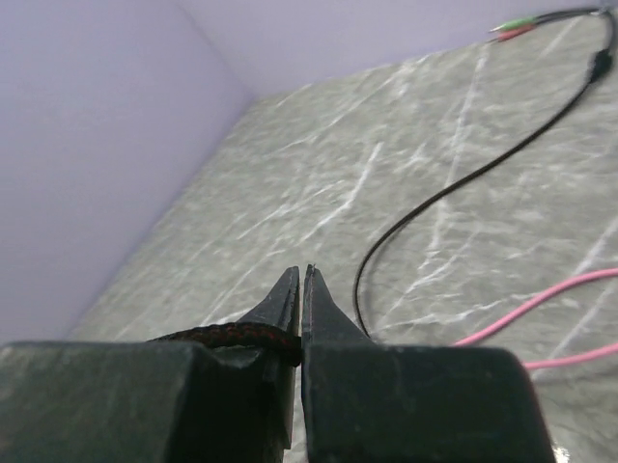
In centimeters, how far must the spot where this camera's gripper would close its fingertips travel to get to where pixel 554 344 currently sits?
17.2

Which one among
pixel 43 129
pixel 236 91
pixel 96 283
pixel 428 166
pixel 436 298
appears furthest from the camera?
pixel 236 91

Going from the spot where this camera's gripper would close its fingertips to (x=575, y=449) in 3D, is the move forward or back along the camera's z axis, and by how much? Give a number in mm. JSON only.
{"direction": "forward", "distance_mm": 41}

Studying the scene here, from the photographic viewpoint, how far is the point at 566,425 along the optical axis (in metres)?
0.198

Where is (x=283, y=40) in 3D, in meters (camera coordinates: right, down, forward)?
(-0.058, -0.334, 0.666)

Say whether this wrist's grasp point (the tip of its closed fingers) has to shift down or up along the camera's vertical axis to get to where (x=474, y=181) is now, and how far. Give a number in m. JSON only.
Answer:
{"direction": "up", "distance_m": 0.061}

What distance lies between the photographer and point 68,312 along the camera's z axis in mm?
680

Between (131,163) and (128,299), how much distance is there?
0.876ft

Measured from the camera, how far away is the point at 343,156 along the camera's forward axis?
490mm

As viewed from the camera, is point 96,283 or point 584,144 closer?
point 584,144

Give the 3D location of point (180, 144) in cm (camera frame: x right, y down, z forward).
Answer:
(-27.9, -17.5, 77.6)

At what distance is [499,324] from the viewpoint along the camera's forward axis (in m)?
0.245

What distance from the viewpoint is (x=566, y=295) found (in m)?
0.236

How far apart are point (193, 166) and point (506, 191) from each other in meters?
0.650

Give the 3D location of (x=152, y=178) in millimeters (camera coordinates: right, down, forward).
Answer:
(-325, -100, 748)

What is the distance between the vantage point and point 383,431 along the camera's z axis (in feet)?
0.097

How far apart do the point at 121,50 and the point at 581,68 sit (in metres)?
0.715

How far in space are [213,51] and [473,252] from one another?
0.726 metres

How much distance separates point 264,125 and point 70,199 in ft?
1.208

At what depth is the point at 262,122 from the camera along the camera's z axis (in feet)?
2.434

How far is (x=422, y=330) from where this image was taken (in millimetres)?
279

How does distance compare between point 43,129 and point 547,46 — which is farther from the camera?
point 43,129

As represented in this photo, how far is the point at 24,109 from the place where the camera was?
610 millimetres

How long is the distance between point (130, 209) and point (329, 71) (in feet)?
1.494

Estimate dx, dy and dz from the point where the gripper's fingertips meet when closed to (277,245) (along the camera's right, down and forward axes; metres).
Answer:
(-0.041, 0.001, 0.307)

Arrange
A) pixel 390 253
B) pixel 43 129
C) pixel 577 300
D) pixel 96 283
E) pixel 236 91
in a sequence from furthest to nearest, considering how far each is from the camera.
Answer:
1. pixel 236 91
2. pixel 96 283
3. pixel 43 129
4. pixel 390 253
5. pixel 577 300

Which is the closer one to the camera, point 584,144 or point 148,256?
point 584,144
